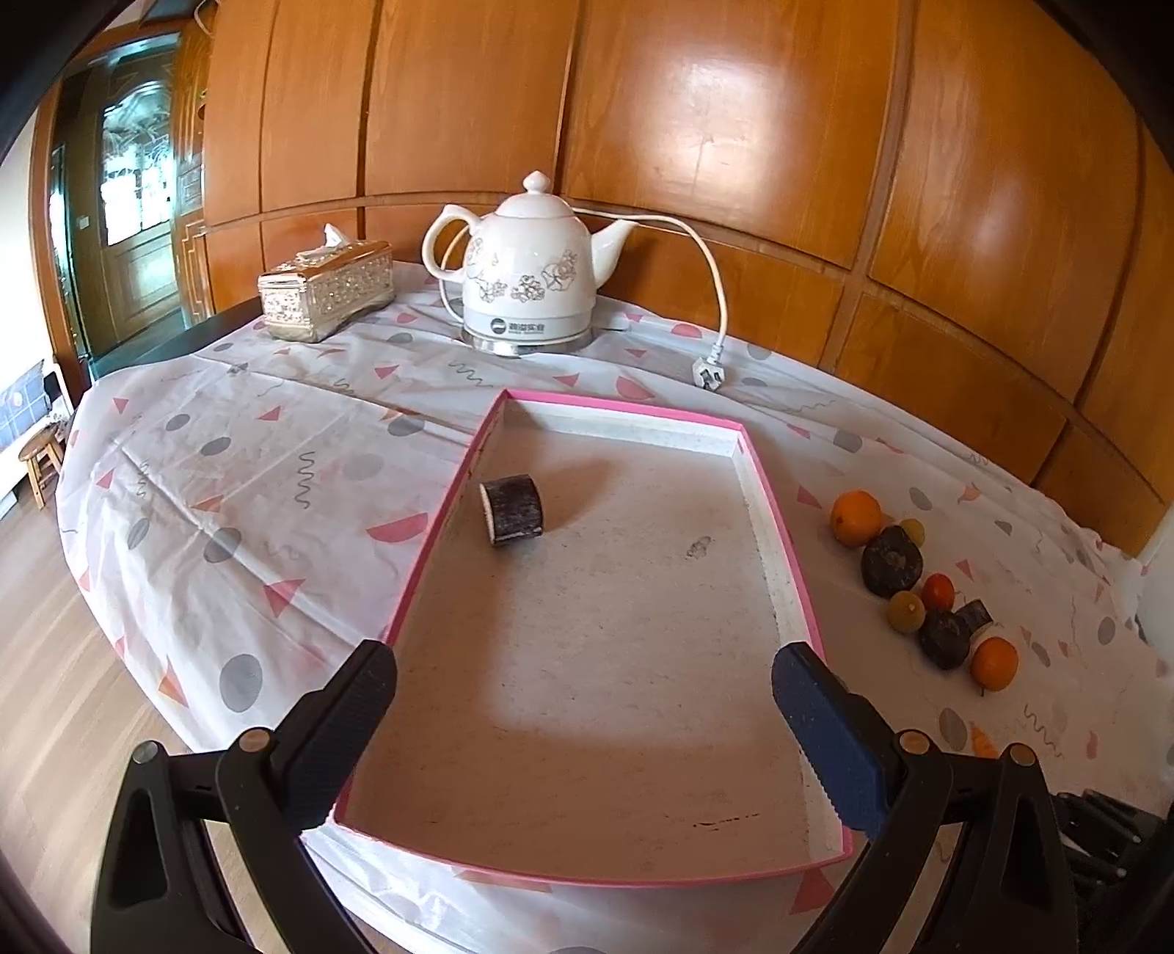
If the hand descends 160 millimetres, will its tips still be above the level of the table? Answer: nope
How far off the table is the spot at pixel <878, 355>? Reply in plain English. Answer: Its height is 70 millimetres.
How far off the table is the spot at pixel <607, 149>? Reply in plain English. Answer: It's 237 millimetres up.
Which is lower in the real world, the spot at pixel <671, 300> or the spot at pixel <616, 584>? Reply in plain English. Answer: The spot at pixel <616, 584> is lower.
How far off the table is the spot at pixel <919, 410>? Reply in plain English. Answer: Its height is 27 millimetres.
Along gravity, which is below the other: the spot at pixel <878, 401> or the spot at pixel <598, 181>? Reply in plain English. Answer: The spot at pixel <878, 401> is lower.
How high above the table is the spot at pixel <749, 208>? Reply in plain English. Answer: It's 192 millimetres up.
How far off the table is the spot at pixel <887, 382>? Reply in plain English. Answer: It's 42 millimetres up.
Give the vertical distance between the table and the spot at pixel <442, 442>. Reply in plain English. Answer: It's 0 millimetres up.
